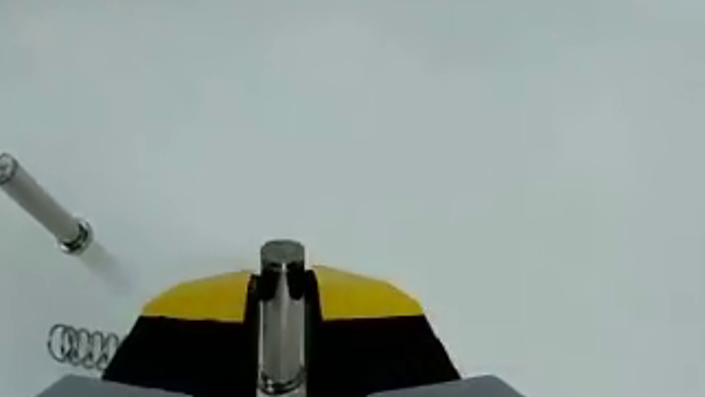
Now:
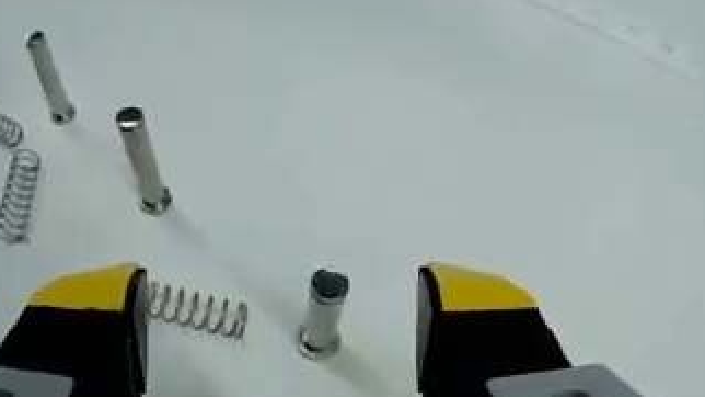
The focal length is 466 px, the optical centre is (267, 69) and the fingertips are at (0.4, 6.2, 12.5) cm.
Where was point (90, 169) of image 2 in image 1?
[12, 212]
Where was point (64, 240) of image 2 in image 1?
out of view
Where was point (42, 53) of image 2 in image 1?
out of view
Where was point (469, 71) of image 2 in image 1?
[416, 0]
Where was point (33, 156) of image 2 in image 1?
out of view
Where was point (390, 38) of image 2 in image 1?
out of view
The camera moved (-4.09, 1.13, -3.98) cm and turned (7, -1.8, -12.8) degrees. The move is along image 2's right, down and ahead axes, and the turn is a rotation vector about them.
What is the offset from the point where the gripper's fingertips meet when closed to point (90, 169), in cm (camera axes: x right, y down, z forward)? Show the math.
In image 1: (12, 212)
Lens distortion: too large to triangulate
Depth ≈ 23.1 cm
Right of the camera ≈ -9.4 cm
Down from the camera ≈ 5.4 cm
Offset = (right, down, depth) - fingertips = (-9.4, 5.4, 23.1) - (0.4, 6.2, 12.5) = (-9.8, -0.8, 10.6) cm
Would the fingertips close on that exact spot? no
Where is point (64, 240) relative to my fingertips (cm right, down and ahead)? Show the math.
In image 1: out of view, so can't triangulate
Depth ≈ 19.6 cm
Right of the camera ≈ -9.6 cm
Down from the camera ≈ 8.1 cm
Offset = (right, down, depth) - fingertips = (-9.6, 8.1, 19.6) - (0.4, 6.2, 12.5) = (-10.0, 1.9, 7.1) cm
Would the fingertips close on that exact spot? no
